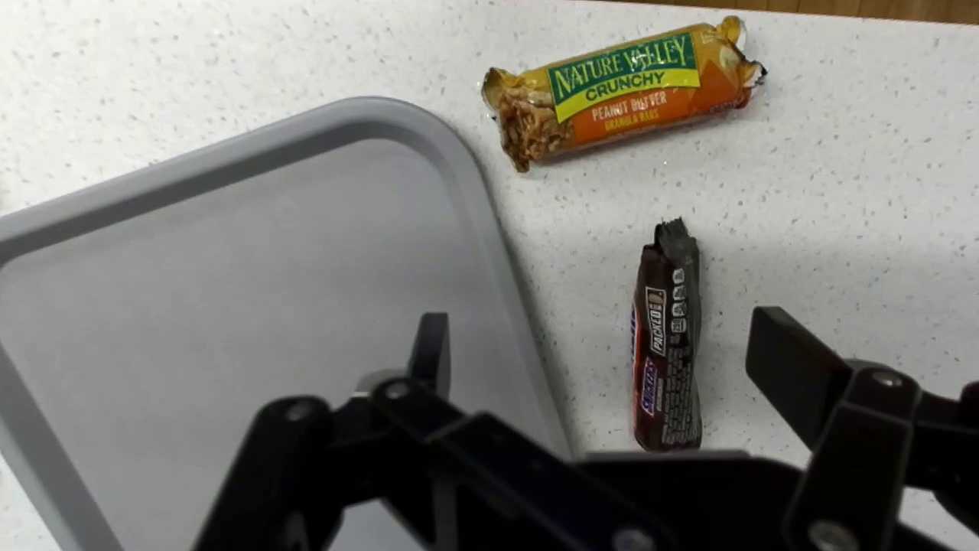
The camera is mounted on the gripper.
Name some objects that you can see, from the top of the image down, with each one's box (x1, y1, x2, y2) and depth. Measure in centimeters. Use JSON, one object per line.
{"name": "orange granola bar", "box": [483, 16, 766, 172], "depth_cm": 25.3}
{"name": "gray plastic tray", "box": [0, 98, 568, 551], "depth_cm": 30.8}
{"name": "brown snickers bar", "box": [631, 219, 702, 452], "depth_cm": 28.0}

